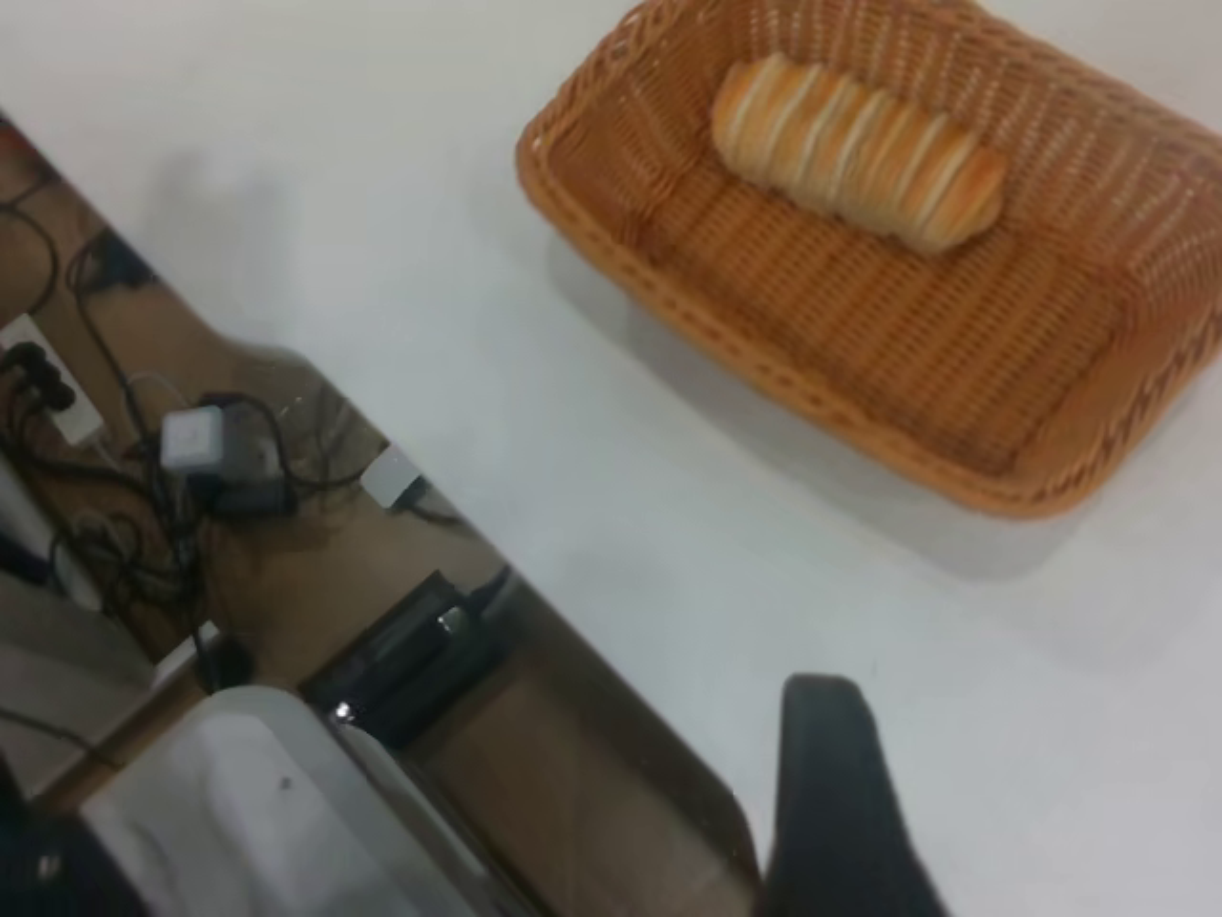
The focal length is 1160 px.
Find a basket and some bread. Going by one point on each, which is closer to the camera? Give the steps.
Basket: pixel (764, 363), depth ≈ 48.0 cm
Bread: pixel (860, 153), depth ≈ 54.4 cm
Depths: 48.0 < 54.4
Closer to the camera: basket
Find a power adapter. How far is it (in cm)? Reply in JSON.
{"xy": [210, 444], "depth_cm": 142.4}
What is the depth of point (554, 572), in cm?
54.7
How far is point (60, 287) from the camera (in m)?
1.72
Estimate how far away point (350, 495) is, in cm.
153.7
